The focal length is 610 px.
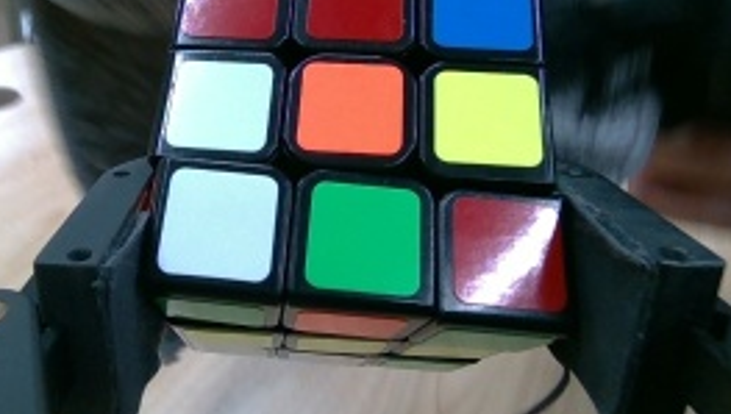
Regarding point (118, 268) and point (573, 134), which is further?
point (573, 134)

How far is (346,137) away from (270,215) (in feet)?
0.052

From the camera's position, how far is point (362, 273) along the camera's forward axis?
8.2 centimetres

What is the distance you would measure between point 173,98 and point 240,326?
0.036 metres

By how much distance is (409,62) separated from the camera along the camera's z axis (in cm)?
9.6

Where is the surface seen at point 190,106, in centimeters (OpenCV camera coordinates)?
(-2.6, -1.5, 8.8)

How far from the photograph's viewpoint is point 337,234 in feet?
0.275

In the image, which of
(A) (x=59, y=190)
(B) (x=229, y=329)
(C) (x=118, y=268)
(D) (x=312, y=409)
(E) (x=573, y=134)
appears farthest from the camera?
(A) (x=59, y=190)

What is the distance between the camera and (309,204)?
0.085m

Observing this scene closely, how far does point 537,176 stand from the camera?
90 millimetres

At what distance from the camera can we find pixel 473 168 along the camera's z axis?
89 millimetres

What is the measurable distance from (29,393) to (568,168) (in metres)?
0.084

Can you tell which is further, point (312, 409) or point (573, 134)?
point (312, 409)

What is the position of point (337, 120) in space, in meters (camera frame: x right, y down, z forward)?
(-0.004, -0.013, 0.089)

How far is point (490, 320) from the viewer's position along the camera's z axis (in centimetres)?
8.3

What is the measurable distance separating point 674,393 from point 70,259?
75 millimetres

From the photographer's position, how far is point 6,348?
60mm

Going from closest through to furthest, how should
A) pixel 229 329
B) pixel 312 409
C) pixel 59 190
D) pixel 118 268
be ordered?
pixel 118 268, pixel 229 329, pixel 312 409, pixel 59 190

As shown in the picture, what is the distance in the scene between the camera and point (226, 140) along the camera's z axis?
0.087 meters

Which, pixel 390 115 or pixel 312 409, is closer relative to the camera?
pixel 390 115

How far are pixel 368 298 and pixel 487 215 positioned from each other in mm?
21

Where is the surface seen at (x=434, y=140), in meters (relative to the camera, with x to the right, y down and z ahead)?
(0.010, -0.010, 0.090)

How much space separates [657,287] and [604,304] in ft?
0.034
